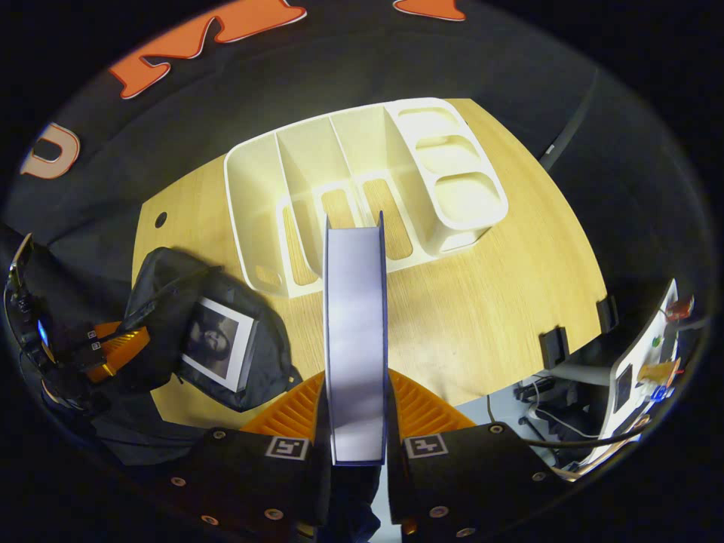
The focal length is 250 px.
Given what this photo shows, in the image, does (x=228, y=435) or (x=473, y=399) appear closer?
(x=228, y=435)

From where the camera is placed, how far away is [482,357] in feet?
1.094

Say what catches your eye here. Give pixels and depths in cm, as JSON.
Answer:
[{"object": "white shelf", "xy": [357, 188], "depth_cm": 43.0}, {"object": "table", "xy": [492, 302], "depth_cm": 35.4}, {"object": "bag", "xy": [197, 332], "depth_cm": 36.6}]

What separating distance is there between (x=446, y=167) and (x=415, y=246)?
0.165 m

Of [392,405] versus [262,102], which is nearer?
[392,405]

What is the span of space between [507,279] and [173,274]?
633 mm

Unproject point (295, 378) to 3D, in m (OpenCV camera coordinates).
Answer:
(-0.110, 0.204, 0.359)

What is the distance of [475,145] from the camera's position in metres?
0.246

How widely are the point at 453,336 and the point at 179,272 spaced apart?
52.7 cm

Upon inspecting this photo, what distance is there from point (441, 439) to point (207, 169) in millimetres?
776

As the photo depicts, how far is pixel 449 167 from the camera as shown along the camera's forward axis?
25.4 cm

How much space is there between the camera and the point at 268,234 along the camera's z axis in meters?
0.393

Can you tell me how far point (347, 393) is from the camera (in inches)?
4.60

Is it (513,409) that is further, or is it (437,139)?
(513,409)

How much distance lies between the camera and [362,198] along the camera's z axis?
0.424 meters

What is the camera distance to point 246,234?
1.029 ft

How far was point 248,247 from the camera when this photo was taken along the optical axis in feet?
1.014

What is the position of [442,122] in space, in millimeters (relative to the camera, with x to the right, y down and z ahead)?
(113, -232, 260)
